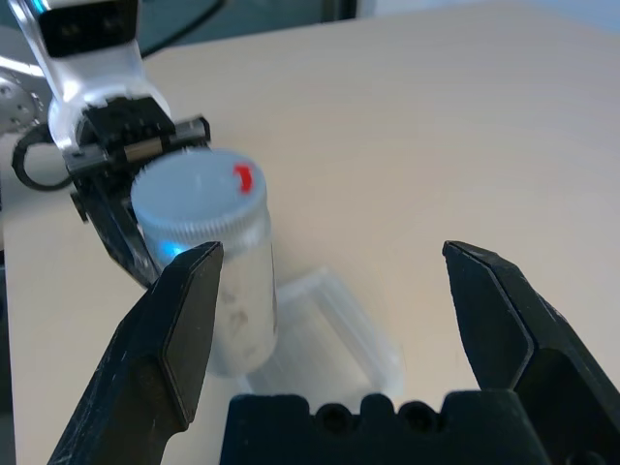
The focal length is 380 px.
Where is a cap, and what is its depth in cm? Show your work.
Position in the image: (197, 196)
Opposite edges: (131, 195), (265, 195)
Size in pixels = 265 - 131 = 134 px
Actual size ≈ 4.9 cm
Depth = focal length × actual size / size in pixels = 380 × 4.9 / 134 = 13.9 cm
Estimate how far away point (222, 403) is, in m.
0.28
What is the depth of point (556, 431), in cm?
7.4
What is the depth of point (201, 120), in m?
0.21
